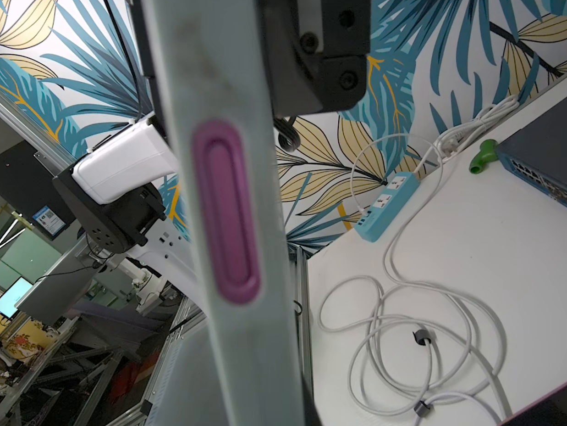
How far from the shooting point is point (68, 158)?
746mm

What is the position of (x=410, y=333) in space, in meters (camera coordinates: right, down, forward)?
(0.180, 0.159, 0.447)

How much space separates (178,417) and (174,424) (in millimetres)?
13

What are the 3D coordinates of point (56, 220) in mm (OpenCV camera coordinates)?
(-618, 19, 823)

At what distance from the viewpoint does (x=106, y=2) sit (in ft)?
1.932

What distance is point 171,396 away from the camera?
0.789m

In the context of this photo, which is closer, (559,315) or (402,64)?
(559,315)

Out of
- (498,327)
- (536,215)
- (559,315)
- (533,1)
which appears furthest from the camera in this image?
(533,1)

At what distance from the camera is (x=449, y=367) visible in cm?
38.0

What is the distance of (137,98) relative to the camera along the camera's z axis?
0.677 metres

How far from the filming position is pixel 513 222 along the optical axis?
1.477 ft

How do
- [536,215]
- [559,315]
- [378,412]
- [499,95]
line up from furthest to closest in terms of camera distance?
[499,95] > [536,215] > [378,412] > [559,315]

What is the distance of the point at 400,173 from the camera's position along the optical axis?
0.685m

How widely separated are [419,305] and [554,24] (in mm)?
576

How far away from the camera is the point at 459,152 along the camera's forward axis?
639mm

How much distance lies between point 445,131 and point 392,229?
0.227 m

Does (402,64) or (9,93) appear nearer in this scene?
(402,64)

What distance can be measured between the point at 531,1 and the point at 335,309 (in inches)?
25.54

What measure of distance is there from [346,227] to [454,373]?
467mm

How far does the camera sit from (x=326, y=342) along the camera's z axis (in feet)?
1.797

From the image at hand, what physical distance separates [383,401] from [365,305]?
15.6 cm

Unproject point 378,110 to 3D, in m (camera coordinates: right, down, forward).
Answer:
(0.206, -0.209, 0.679)

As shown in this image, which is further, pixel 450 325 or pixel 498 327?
pixel 450 325
